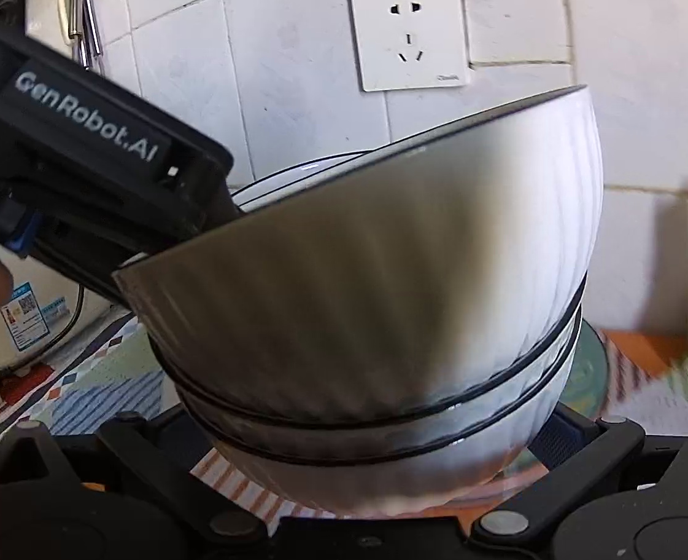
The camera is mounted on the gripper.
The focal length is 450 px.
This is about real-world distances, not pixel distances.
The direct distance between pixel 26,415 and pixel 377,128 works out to 42.8 cm.
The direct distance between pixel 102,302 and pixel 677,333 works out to 61.7 cm.
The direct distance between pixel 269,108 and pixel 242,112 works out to 3.4 cm.
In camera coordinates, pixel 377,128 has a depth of 36.5 cm.
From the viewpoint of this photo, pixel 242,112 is 41.9 cm away.
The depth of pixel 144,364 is 41.6 cm.
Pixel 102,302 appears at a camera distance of 50.8 cm.
